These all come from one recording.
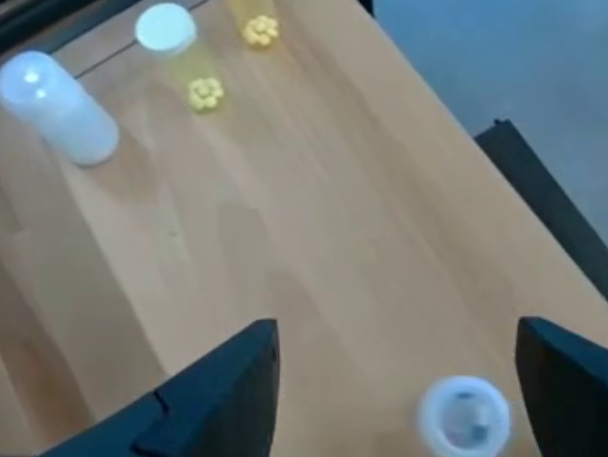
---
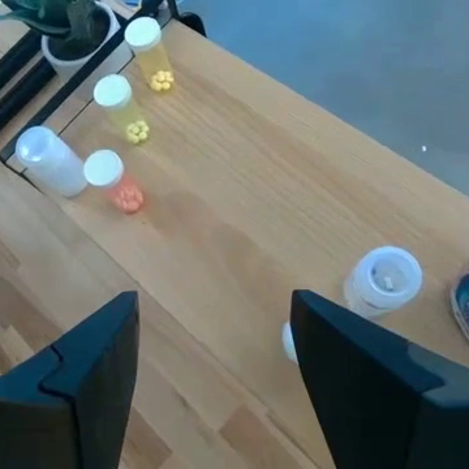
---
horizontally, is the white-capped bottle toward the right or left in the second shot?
left
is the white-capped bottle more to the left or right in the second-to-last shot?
right
